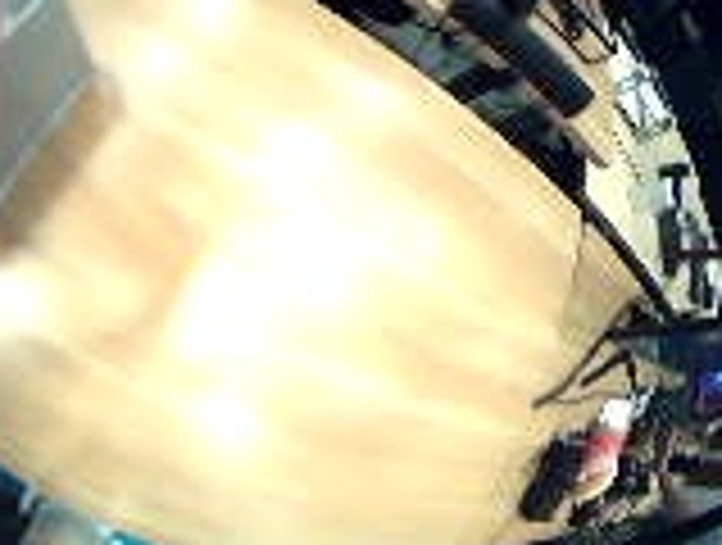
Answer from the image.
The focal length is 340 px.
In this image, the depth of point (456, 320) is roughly 0.513 meters.
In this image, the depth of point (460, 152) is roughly 0.500 meters.
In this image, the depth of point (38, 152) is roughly 0.245 meters.
